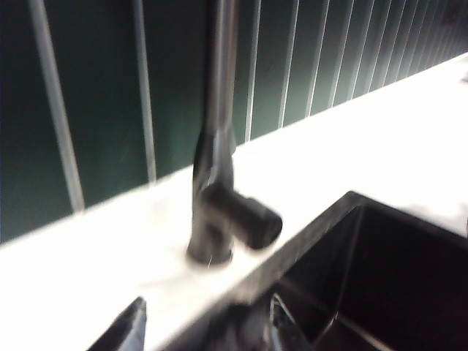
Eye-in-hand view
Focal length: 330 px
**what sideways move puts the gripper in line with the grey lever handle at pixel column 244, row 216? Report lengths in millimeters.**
right by 11

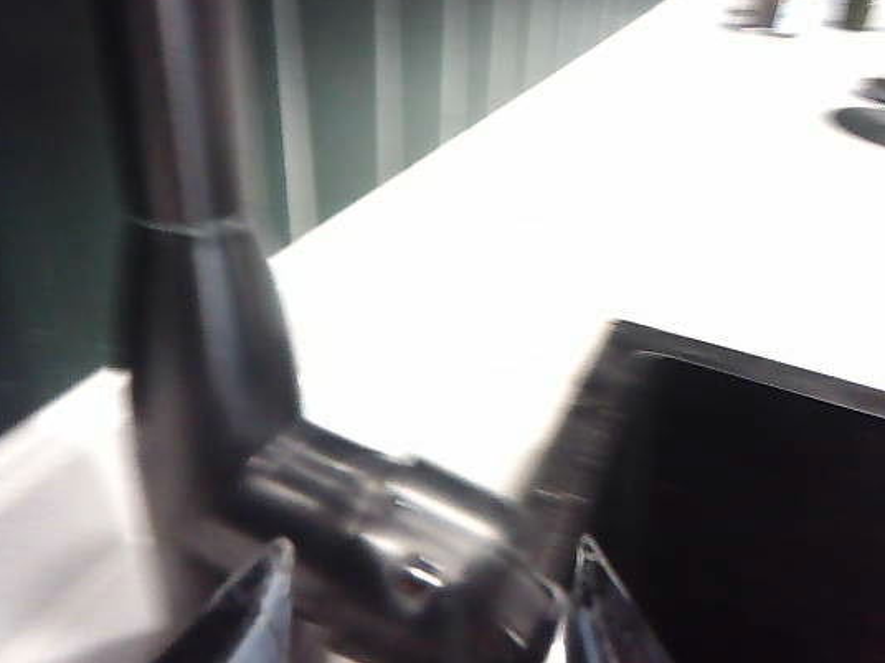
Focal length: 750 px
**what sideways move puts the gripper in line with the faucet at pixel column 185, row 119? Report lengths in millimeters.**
left by 48

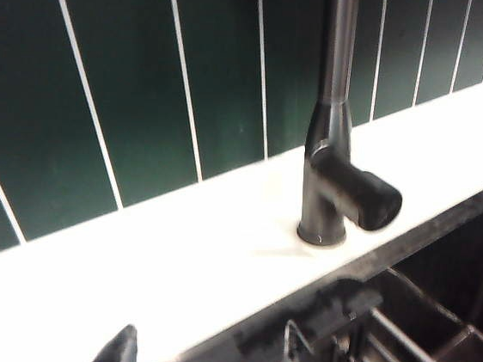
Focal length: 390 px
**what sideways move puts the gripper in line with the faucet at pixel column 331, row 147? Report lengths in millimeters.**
right by 76

